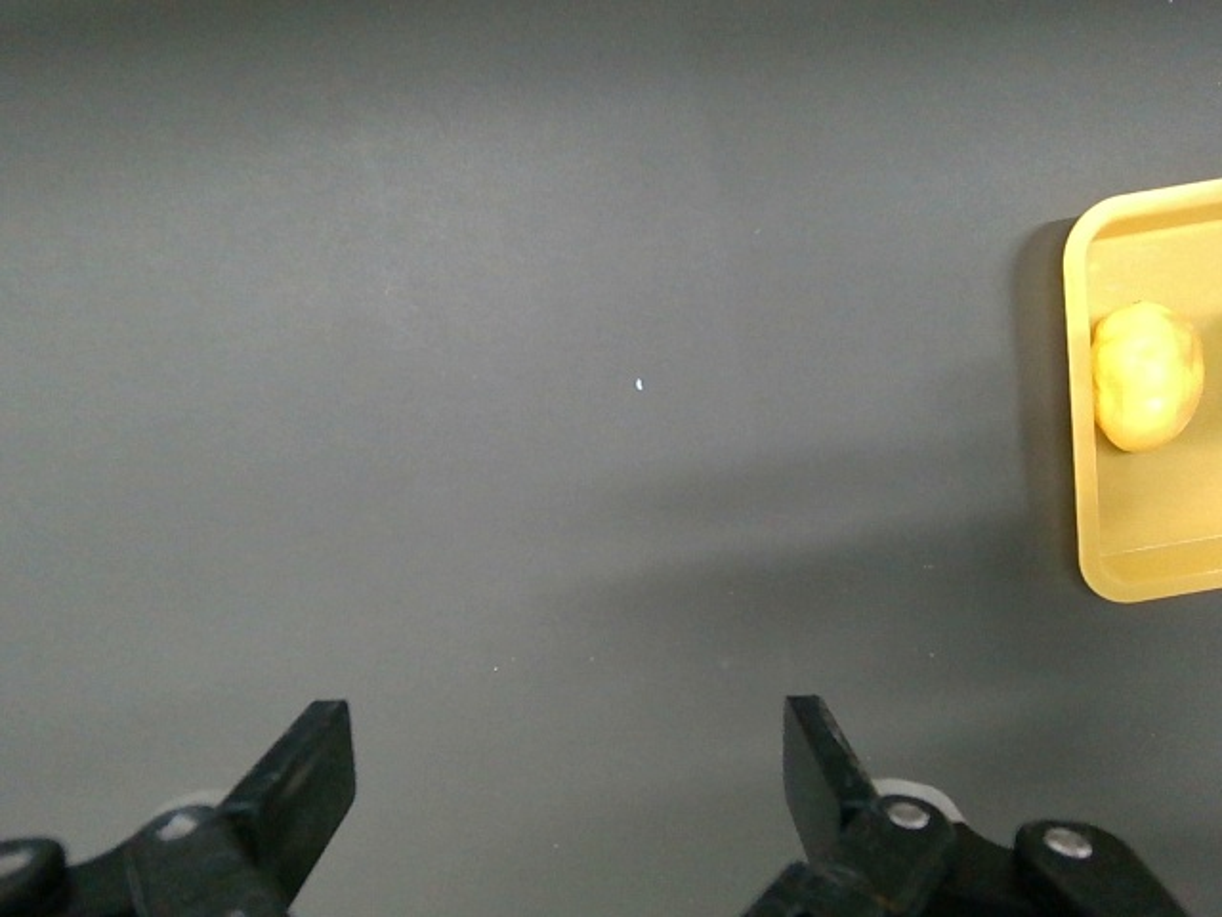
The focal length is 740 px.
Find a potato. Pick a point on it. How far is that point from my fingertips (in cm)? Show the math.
Where the fingertips would meet: pixel (570, 746), depth ~ 16.4 cm
Potato: pixel (1146, 375), depth ~ 44.2 cm
Ahead = object depth - fingertip depth = 44.2 - 16.4 = 27.8 cm
Right of the fingertips ~ 33.0 cm
Down from the fingertips ~ -11.7 cm
Total distance = sqrt(ahead**2 + right**2 + down**2) = sqrt(27.8**2 + 33.0**2 + (-11.7)**2) = 44.7 cm
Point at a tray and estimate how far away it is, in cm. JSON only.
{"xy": [1146, 564], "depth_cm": 50.2}
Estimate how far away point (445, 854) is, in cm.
53.3
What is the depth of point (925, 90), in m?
0.455
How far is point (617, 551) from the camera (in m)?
0.498
